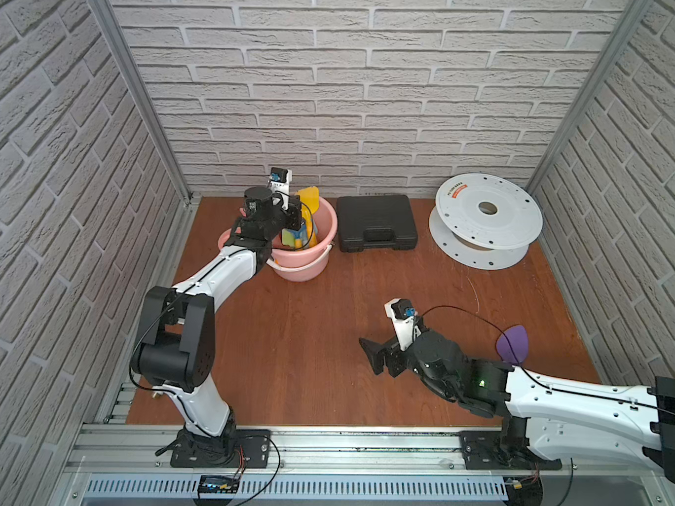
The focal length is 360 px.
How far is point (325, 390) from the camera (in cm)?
83.4
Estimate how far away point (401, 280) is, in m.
1.02
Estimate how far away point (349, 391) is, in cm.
83.5
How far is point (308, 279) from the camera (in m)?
1.00
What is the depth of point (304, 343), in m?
0.91
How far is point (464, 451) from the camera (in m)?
0.75
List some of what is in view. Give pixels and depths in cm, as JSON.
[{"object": "white empty filament spool", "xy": [487, 222], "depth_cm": 103.8}, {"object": "aluminium front rail frame", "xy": [475, 477], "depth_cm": 72.8}, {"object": "black plastic tool case", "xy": [381, 220], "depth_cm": 110.2}]
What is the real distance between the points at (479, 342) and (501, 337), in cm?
5.3
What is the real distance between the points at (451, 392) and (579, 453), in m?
0.21
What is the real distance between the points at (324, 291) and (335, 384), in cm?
25.4
